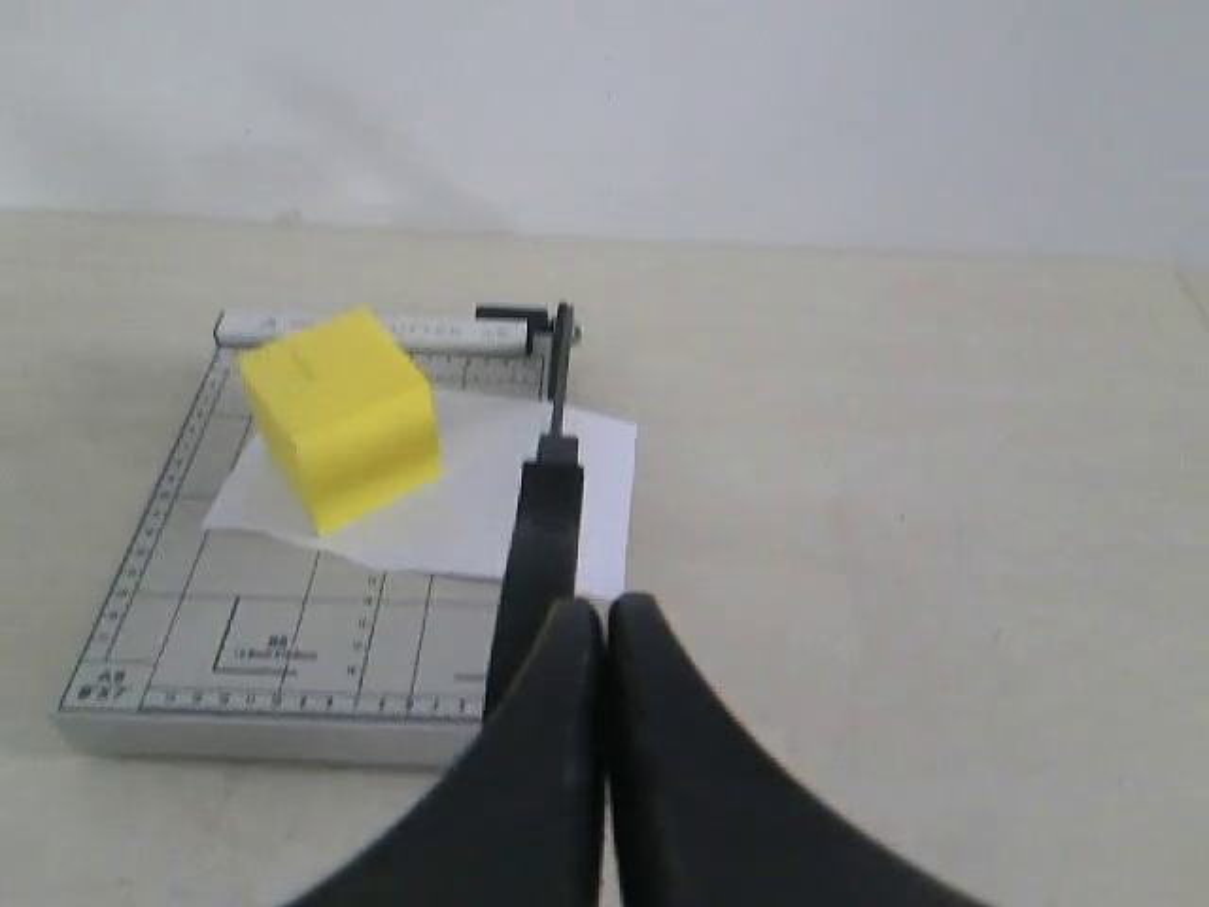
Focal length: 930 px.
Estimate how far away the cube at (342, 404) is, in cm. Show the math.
Real span ≈ 8.5 cm
Edges: (305, 329), (392, 503)
Apparent span = √((392 − 305)² + (503 − 329)²) = 195 px
Depth = focal length × real span / apparent span = 930 × 8.5 / 195 = 40.5 cm
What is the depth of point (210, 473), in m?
0.429
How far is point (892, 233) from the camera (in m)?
0.608
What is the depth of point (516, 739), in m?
0.083
